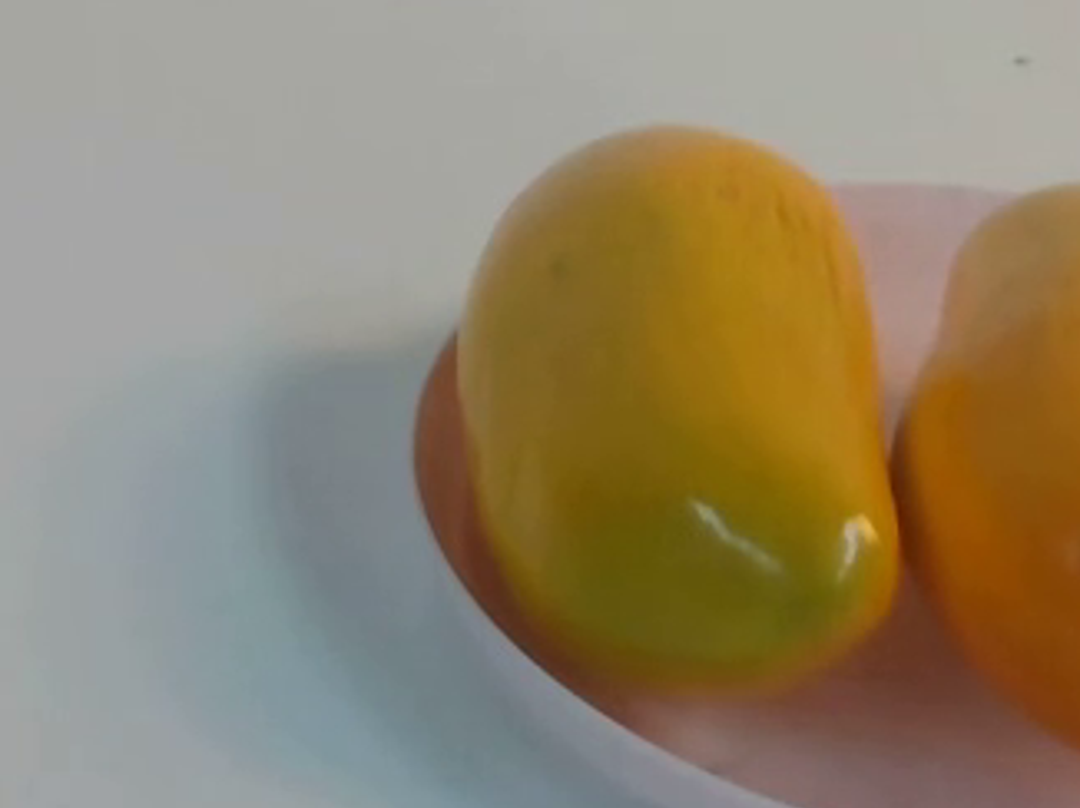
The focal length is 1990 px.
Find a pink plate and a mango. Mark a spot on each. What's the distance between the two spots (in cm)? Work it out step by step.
Pink plate: pixel (882, 783), depth ~ 29.4 cm
Mango: pixel (670, 369), depth ~ 28.3 cm
Offset across the image ~ 6.8 cm
Depth offset = 29.4 - 28.3 = 1.1 cm
Total distance = sqrt(offset across the image**2 + depth offset**2) = sqrt(6.8**2 + 1.1**2) = 6.9 cm
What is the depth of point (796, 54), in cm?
47.5
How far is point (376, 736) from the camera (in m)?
0.31
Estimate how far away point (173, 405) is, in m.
0.38
